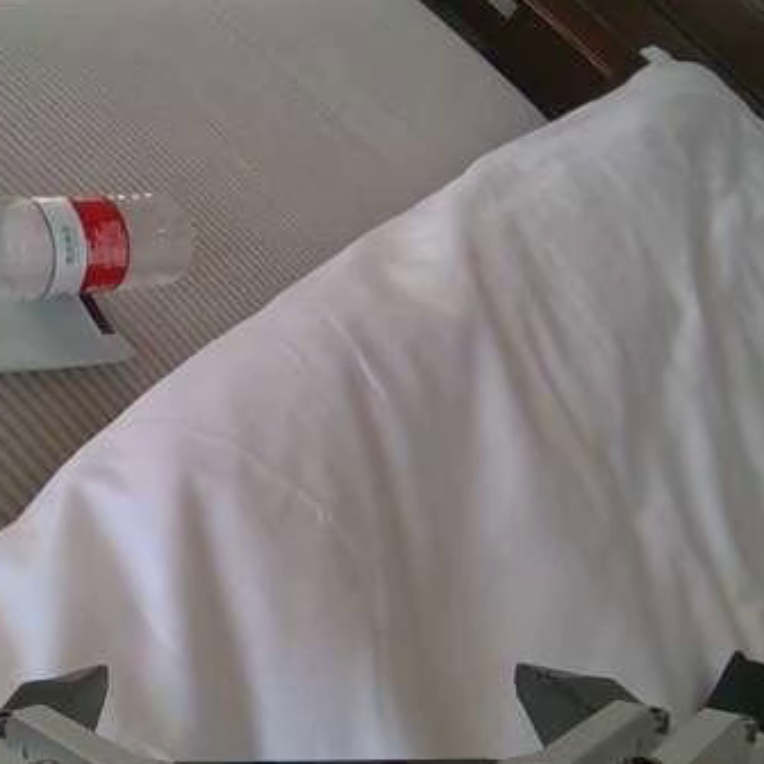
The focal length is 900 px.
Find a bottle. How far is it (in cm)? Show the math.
Location: (26, 248)
Edges: (30, 197), (38, 300)
Size in the image = √((38 − 30)² + (300 − 197)²) = 103 px
Actual size ≈ 6.2 cm
Distance = focal length × actual size / size in the image = 900 × 6.2 / 103 = 54.2 cm
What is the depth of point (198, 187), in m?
0.79
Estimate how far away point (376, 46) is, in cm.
123.1
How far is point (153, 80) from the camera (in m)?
0.86
